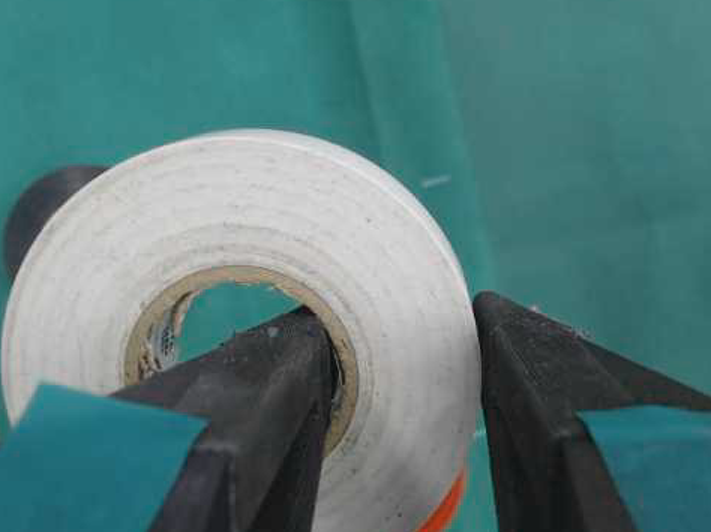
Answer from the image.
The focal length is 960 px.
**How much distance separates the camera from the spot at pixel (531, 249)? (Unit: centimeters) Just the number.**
41.0

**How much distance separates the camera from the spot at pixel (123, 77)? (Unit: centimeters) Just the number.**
40.8

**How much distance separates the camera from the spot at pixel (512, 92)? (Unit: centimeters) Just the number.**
40.6

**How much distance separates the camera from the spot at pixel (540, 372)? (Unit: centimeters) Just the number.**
10.7

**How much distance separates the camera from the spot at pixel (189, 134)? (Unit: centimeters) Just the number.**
40.8

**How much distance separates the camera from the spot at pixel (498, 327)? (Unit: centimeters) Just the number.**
13.0

